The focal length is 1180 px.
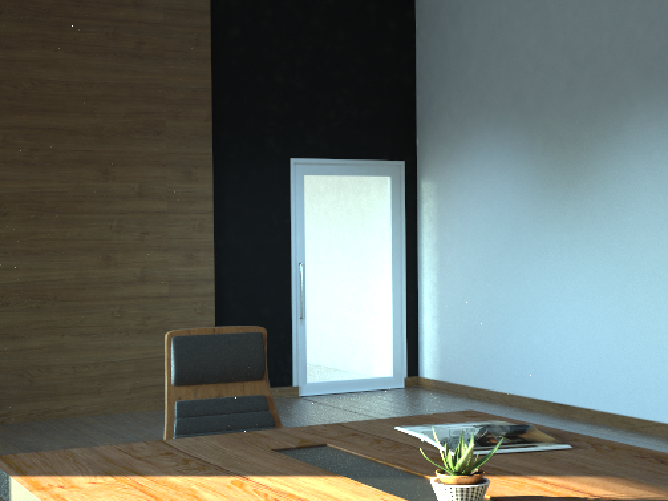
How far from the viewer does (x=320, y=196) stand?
10.8 m

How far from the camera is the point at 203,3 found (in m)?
10.2

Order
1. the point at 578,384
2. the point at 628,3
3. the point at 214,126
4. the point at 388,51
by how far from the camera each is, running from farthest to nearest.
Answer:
the point at 388,51 → the point at 214,126 → the point at 578,384 → the point at 628,3

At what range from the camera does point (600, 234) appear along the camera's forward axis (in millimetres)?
8935

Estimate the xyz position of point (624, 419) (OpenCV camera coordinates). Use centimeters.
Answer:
(216, 125, 868)

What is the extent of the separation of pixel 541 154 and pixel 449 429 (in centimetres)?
611

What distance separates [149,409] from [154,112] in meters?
2.51

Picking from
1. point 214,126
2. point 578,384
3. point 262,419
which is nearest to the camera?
point 262,419

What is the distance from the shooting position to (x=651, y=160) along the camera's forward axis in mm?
8439

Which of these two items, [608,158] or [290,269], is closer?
[608,158]

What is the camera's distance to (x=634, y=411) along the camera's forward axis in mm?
8633

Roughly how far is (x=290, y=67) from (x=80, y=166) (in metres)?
2.17

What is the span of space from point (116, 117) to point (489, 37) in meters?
3.26

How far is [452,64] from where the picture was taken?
10.7 m

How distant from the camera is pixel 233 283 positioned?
10.4 meters

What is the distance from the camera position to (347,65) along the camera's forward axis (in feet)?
35.8

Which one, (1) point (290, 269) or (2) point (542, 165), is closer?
(2) point (542, 165)

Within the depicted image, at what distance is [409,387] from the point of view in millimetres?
11213

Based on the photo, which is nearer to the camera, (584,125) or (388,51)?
(584,125)

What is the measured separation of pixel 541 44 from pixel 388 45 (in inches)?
77.5

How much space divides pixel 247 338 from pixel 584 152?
17.4ft

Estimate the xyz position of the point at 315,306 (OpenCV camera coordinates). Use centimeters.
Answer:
(-17, 51, 1081)

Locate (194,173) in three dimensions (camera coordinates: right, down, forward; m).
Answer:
(-1.20, -0.66, 10.13)
